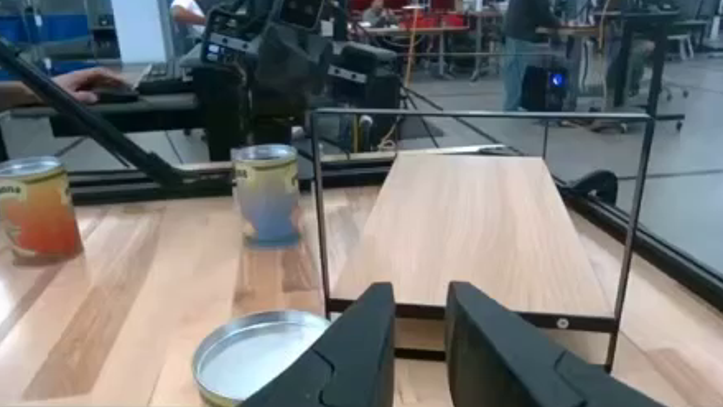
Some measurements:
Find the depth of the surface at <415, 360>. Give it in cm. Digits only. 39.4
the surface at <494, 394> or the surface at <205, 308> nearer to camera surface at <494, 394>
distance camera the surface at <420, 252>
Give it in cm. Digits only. 45.9
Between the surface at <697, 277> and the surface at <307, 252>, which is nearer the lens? surface at <697, 277>
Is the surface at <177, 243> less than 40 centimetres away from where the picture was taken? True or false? false
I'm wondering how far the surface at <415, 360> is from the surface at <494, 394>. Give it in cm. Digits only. 33.2
